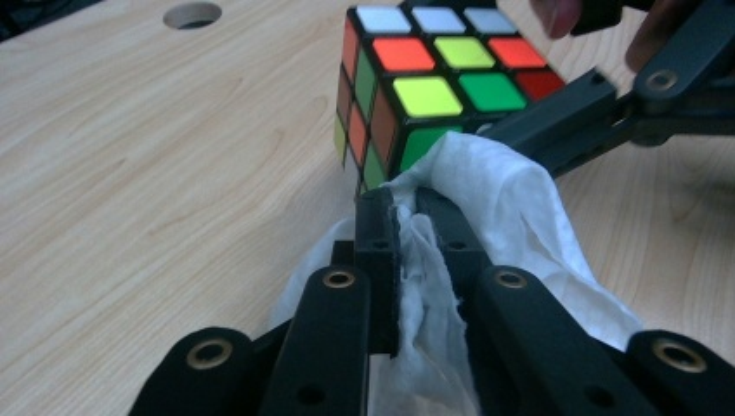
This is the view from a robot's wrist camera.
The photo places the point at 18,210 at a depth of 20 cm.
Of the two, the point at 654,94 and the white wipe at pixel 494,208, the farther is the point at 654,94.
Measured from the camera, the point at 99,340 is 16 cm away.
